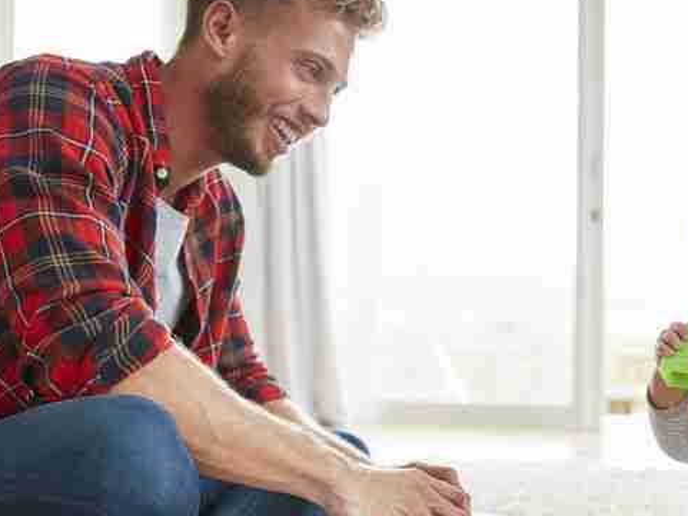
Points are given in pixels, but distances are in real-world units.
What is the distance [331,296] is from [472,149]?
2.80 ft

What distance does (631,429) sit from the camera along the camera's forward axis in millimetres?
3789

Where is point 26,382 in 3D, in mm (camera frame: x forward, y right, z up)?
(992, -300, -118)

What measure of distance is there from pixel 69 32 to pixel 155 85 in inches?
110

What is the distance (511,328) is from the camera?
416cm

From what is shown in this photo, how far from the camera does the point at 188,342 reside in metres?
1.34

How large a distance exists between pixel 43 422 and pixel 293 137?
0.53 meters

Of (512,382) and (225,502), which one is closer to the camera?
(225,502)

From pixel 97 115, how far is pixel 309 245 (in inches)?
120

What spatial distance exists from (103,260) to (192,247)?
1.38 ft

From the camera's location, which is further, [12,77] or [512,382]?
[512,382]

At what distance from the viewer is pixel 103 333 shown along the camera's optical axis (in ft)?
2.91

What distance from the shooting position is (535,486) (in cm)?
223

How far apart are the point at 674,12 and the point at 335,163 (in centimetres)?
147

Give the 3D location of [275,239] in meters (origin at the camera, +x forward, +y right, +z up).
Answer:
(4.10, -0.27, 0.07)

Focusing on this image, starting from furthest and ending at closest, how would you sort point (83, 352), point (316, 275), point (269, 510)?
1. point (316, 275)
2. point (269, 510)
3. point (83, 352)

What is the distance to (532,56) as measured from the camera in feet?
13.7

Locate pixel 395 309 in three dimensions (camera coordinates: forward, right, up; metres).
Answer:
(4.37, 0.22, -0.22)

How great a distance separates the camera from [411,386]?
4308 mm

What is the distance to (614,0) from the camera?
13.4 feet

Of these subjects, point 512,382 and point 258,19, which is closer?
point 258,19

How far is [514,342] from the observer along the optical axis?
13.6 feet

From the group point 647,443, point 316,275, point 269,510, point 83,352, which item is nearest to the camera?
point 83,352
